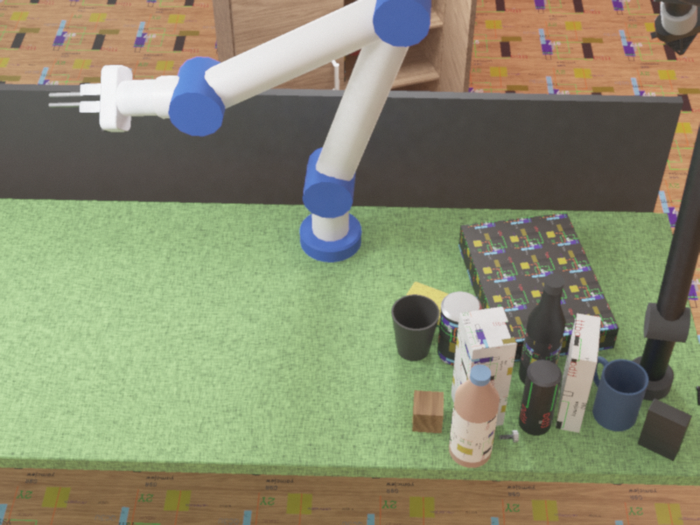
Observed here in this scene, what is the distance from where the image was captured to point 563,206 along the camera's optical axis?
7.442 feet

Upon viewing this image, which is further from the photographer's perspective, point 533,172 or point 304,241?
point 533,172

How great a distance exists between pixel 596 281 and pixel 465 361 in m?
0.37

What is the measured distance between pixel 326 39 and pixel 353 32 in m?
0.04

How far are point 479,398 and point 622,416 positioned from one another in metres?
0.27

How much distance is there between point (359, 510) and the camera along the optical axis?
2543 mm

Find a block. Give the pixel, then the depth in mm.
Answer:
(428,411), 1737 mm

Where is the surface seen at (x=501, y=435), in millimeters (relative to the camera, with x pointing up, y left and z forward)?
(-274, -241, 1748)

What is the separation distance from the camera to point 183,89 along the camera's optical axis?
1726mm

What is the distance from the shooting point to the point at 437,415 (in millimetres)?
1732

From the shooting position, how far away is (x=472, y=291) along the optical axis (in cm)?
198.1

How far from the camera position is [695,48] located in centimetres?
382.7

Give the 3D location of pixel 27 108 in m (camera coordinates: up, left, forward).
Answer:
(0.297, 0.623, 2.129)

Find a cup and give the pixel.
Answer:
[414, 318]

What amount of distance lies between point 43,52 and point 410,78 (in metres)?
1.43

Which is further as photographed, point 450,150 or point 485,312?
point 450,150

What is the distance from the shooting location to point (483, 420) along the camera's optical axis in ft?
5.36

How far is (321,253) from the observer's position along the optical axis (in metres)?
2.01

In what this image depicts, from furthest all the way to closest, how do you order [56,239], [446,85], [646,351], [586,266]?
[446,85] > [56,239] > [586,266] > [646,351]
